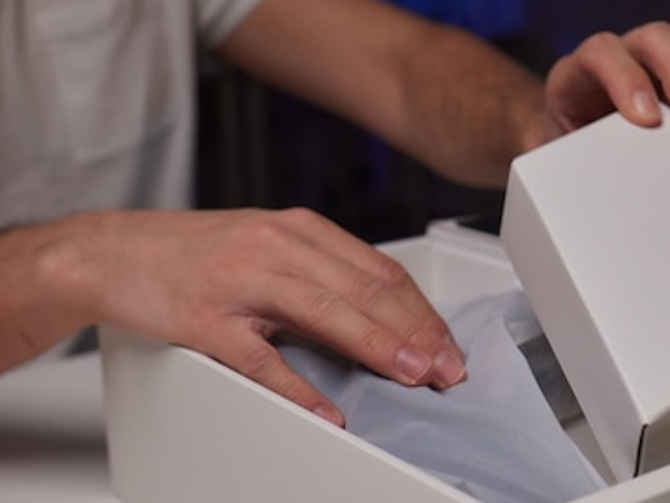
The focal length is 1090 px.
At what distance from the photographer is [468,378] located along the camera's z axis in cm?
48

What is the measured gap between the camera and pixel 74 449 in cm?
64

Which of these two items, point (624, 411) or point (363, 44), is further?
point (363, 44)

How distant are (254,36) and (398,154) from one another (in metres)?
1.16

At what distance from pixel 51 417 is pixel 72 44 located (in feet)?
1.30

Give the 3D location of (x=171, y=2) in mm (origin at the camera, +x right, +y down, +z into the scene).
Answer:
(-150, -229, 1030)

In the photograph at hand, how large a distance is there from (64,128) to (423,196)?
1.32 meters

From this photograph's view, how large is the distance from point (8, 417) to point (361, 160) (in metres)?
1.61

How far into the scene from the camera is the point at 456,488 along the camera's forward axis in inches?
13.9

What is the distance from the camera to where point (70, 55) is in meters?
0.96

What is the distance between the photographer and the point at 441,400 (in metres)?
0.46

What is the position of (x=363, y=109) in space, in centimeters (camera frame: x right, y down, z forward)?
(3, -14, 105)

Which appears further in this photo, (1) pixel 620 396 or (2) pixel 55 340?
(2) pixel 55 340

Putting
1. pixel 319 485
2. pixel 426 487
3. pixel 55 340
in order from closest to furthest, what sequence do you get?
pixel 426 487 < pixel 319 485 < pixel 55 340

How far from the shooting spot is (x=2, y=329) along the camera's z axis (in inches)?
24.6

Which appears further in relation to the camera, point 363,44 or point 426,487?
point 363,44

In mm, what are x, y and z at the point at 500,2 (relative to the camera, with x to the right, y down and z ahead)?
(319, -480, 2102)

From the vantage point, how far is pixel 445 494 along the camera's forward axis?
33cm

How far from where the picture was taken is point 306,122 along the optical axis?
2.18m

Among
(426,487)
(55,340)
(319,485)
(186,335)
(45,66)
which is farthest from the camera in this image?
(45,66)

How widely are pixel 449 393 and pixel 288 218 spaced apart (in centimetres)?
13

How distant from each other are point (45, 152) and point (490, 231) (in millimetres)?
443

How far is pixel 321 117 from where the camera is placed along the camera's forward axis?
2183 mm
